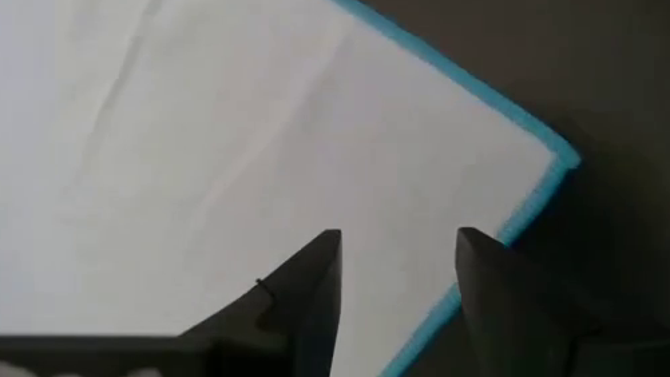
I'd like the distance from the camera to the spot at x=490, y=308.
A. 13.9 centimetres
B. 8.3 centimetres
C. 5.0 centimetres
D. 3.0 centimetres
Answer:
B.
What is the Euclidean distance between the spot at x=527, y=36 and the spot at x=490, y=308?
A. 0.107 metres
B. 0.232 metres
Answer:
A.
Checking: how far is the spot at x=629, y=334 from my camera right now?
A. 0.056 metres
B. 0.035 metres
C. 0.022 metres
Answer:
A.
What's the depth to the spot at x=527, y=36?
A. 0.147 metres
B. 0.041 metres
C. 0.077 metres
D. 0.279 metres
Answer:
A.
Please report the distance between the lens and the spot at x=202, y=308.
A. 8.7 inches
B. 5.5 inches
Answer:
A.
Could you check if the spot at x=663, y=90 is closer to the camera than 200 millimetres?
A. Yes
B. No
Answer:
A.
